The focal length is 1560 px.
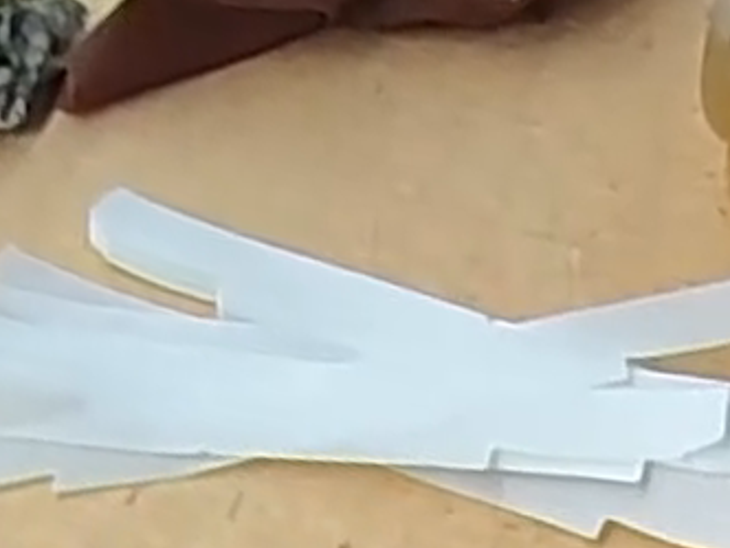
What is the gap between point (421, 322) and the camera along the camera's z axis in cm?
42.4

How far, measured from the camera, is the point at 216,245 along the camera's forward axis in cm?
45.9

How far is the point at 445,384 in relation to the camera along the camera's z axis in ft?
1.31

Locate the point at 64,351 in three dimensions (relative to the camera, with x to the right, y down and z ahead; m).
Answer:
(-0.083, 0.022, 0.441)

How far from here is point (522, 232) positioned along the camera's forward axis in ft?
1.53

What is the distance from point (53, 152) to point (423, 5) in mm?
134

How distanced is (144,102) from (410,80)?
3.51 inches

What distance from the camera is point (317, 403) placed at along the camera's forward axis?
40.8cm

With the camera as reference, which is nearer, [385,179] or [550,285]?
[550,285]

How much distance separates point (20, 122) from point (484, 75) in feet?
0.51

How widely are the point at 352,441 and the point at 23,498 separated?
85 mm

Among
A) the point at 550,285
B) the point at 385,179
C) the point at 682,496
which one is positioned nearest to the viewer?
the point at 682,496

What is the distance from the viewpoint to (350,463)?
15.41 inches

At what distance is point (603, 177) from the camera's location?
1.587ft

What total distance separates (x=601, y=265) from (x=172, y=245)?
0.12 meters

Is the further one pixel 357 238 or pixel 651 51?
pixel 651 51

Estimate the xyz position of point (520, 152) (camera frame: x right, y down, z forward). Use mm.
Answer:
(49, -38, 499)

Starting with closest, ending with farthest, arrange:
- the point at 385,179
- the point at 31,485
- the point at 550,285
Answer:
the point at 31,485, the point at 550,285, the point at 385,179

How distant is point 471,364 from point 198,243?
0.324 ft

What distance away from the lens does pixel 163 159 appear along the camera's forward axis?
0.51 m

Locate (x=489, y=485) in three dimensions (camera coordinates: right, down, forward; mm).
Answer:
(31, 52, 383)

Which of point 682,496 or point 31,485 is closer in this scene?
point 682,496

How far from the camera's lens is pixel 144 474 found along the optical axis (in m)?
0.40
